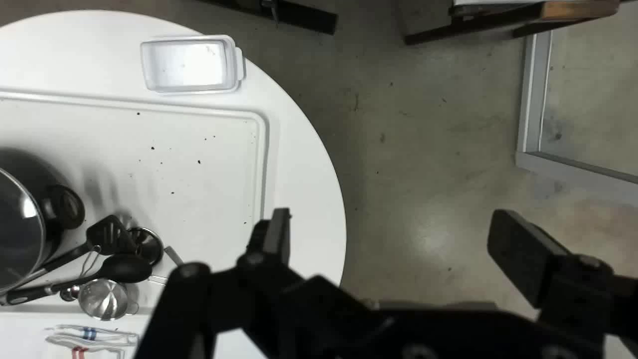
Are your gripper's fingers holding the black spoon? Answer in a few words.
No, they aren't.

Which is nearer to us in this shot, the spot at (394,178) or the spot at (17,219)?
The spot at (17,219), I think.

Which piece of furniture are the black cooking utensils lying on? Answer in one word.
Table

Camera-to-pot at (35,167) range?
Maybe 0.67 m.

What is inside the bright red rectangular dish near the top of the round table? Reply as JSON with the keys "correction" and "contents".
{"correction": "The rectangular dish is white, not red.", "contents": "It looks empty."}

